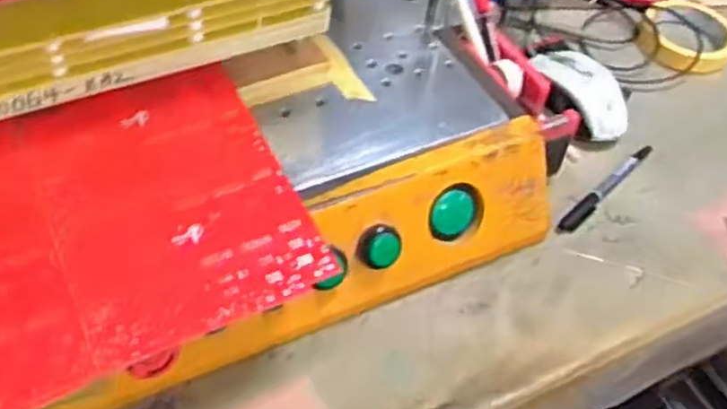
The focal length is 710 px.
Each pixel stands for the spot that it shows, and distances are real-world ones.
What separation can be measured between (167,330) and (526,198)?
0.957 feet

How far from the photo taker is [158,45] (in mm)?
473

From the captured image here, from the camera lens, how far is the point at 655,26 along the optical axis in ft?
2.475

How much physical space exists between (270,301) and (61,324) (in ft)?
0.392

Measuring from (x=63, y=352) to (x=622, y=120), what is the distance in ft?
1.627

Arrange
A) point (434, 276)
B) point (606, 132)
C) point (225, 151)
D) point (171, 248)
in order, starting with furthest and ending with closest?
point (606, 132) → point (434, 276) → point (225, 151) → point (171, 248)

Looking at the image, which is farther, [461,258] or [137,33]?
[461,258]

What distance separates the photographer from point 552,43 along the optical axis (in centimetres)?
75.0

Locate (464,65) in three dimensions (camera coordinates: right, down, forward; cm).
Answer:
(8.2, -11.4, 59.0)

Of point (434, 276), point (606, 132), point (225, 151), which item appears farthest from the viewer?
point (606, 132)

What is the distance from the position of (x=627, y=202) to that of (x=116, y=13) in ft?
1.440

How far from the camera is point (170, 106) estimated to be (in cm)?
50.0

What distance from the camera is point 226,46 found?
0.502 m

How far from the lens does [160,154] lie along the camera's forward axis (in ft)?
1.551

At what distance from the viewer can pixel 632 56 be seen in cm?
75.1

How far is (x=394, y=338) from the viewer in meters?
0.516

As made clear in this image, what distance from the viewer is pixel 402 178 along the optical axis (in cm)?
50.6

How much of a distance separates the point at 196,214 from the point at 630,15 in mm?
558

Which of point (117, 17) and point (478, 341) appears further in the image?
point (478, 341)

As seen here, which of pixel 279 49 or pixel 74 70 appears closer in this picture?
pixel 74 70

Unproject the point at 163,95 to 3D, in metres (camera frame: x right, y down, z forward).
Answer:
(-0.145, -0.079, 0.509)

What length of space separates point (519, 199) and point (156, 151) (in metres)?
0.272

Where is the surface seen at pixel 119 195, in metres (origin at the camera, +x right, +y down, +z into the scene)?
(-0.157, -0.006, 0.449)
